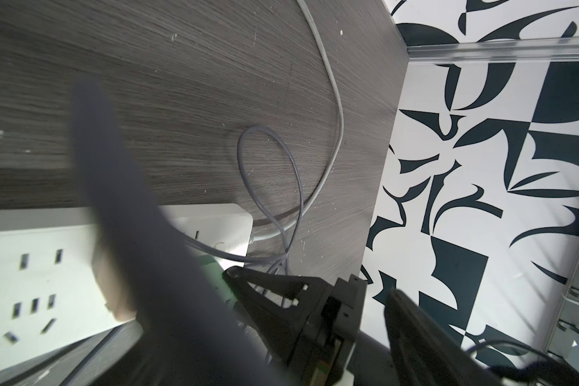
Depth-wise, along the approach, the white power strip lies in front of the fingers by 2 centimeters.
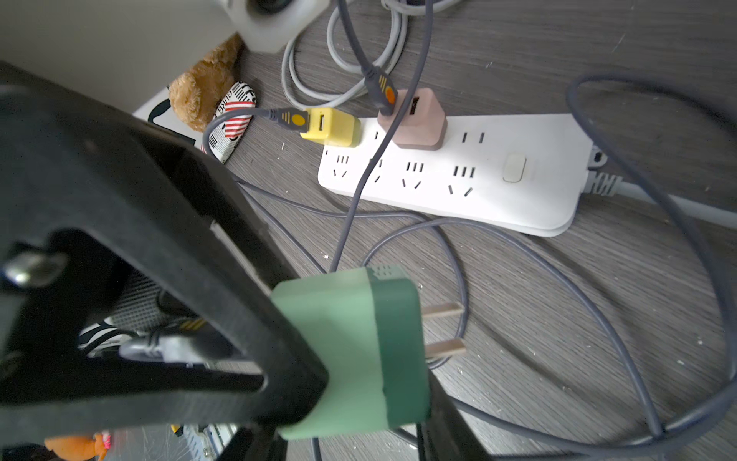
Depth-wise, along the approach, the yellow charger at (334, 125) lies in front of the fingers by 18 centimeters.
